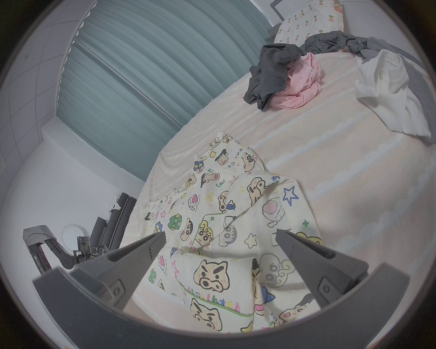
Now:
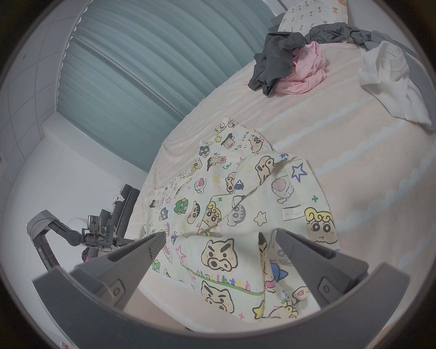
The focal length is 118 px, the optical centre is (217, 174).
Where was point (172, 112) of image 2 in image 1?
[170, 122]
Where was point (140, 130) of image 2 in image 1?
[138, 139]
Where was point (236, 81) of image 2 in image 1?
[232, 93]
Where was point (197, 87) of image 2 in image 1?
[195, 97]
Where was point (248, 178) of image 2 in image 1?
[239, 198]
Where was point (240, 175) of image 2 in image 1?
[232, 195]
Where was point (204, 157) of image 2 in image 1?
[198, 172]
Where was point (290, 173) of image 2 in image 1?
[281, 195]
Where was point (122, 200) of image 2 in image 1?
[119, 208]
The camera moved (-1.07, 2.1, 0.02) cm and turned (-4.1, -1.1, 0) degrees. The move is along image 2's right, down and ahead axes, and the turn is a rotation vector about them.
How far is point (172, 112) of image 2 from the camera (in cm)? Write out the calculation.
Match in image 1: (170, 122)
Lens distortion: too large to triangulate
Depth ≈ 148.8 cm
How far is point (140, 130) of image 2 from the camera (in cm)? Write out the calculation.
Match in image 1: (138, 139)
Lens distortion: too large to triangulate
Depth ≈ 163.2 cm
